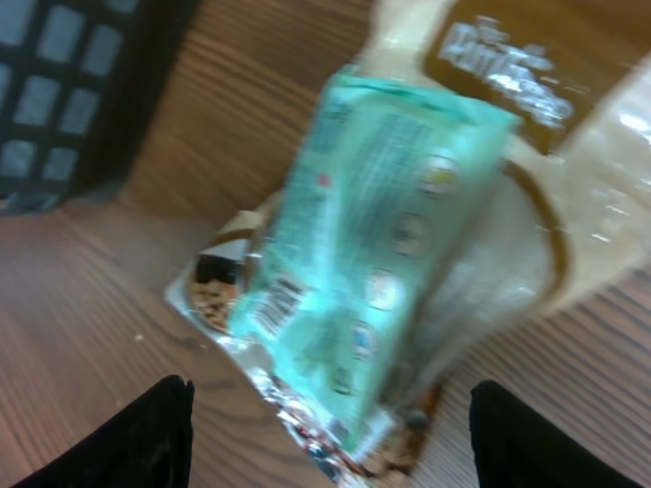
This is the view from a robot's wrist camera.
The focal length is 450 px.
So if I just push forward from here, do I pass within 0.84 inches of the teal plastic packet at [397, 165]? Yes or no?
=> No.
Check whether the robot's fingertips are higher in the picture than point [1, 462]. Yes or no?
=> Yes.
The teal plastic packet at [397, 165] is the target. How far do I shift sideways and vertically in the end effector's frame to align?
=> 0.7 inches to the right and 1.3 inches up.
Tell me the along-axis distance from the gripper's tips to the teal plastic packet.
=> 2.6 inches.
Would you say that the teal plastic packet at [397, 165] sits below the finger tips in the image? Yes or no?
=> No.
